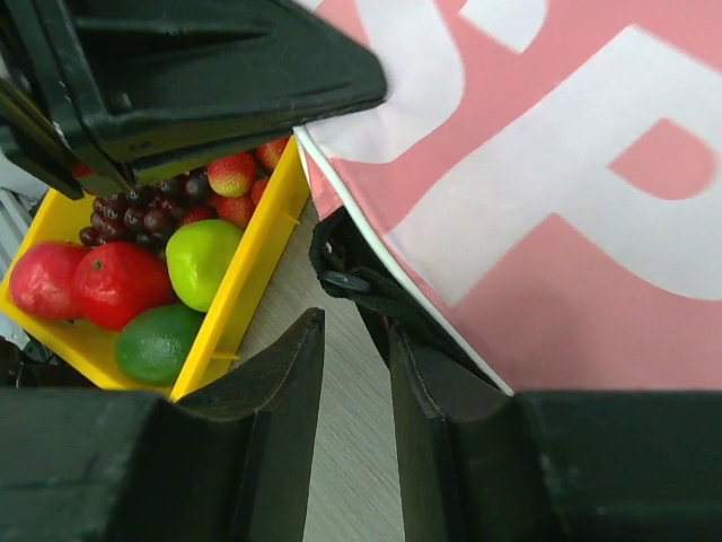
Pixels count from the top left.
- direct distance the point at column 102, row 294–the point at column 309, row 403 (cm): 31.1
- direct distance the point at column 246, row 522–the point at column 466, row 317 (cm): 7.6
- direct distance the point at column 624, row 223–the point at column 225, row 302 (cm): 26.4
- the point at column 309, row 403 or the point at column 225, row 302 farther away: point at column 225, row 302
- farther from viewpoint the point at column 246, row 522 vs the point at column 466, row 317: point at column 466, row 317
- the point at column 624, row 223 depth value (cm): 12.2
